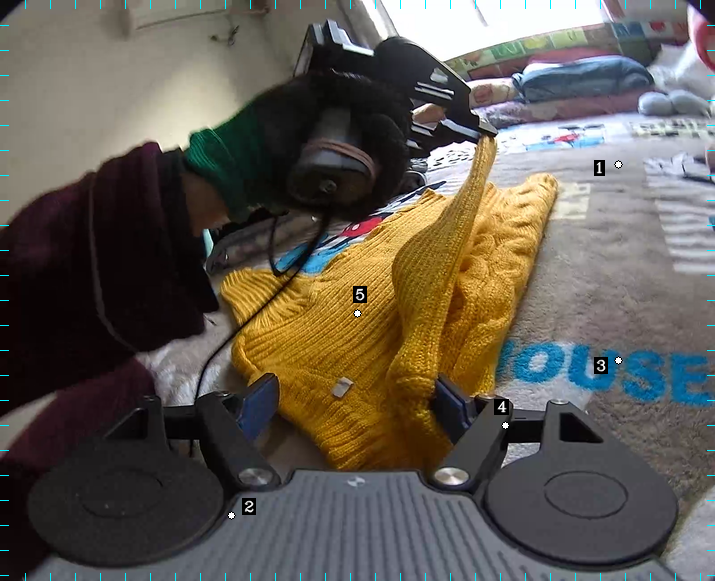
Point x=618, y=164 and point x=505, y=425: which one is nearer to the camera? Looking at point x=618, y=164 and point x=505, y=425, what sits nearer the lens is point x=505, y=425.
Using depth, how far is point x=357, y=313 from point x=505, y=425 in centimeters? The 3D distance between point x=357, y=313 and point x=505, y=425 comes to 18.8 centimetres.
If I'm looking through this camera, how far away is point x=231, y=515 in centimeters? In camera coordinates, point x=231, y=515 has a depth of 4.4 centimetres.
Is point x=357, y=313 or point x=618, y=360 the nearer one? In the depth comparison of point x=357, y=313 and point x=618, y=360, the closer one is point x=618, y=360.
